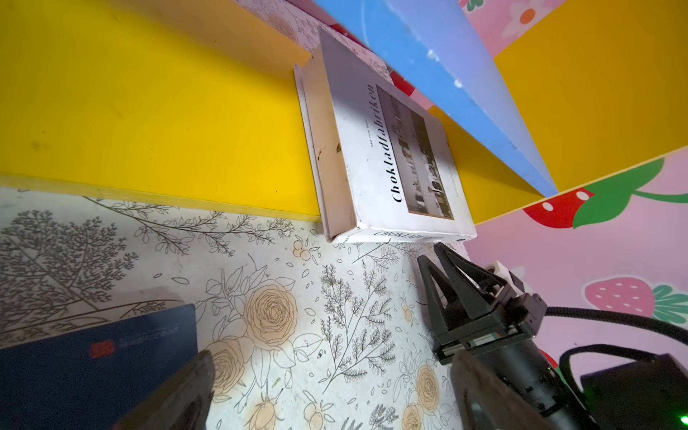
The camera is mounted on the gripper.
**If I put my fingers on the right side of the navy book at 93,364, from the camera's view, are they between the navy book at 93,364 and the white book at 391,156?
A. yes
B. no**
A. yes

**Which side of the white book at 391,156, right or left, should a spoon go if it must sit between the white book at 391,156 and the navy book at 93,364 in the picture?
A. left
B. right**
A. left

**Suppose the navy book at 93,364 and the white book at 391,156 were shifted, keeping their distances from the camera, so it looked straight through both. Which would be at the back, the white book at 391,156 or the navy book at 93,364?
A. the white book
B. the navy book**
A. the white book

